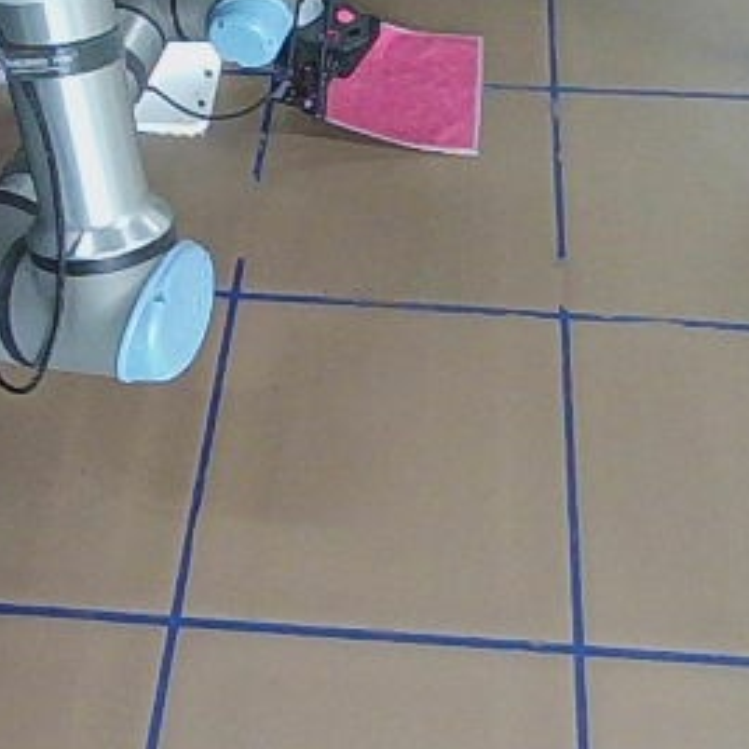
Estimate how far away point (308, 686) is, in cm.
98.4
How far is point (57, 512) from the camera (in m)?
1.087
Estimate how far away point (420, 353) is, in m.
1.200
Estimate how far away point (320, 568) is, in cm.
105.5
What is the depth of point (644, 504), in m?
1.093
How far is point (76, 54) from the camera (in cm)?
71.2
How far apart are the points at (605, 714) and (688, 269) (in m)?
0.559
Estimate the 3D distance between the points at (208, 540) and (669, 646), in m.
0.472
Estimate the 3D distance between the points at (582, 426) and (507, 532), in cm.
15.8
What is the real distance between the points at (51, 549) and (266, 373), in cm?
30.1
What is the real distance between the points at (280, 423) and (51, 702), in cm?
36.5
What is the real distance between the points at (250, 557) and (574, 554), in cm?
33.3
